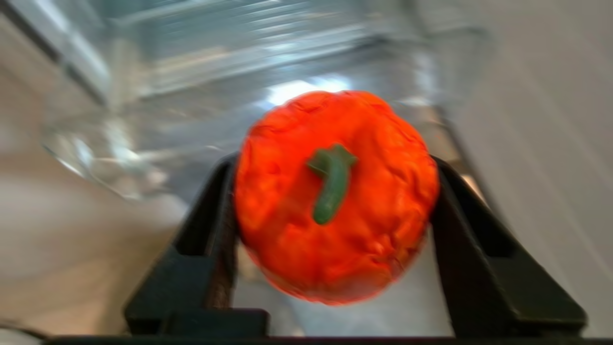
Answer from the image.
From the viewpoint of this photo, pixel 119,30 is fifty centimetres away.
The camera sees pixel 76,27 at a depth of forty-six centimetres.
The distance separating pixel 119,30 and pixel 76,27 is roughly six centimetres.
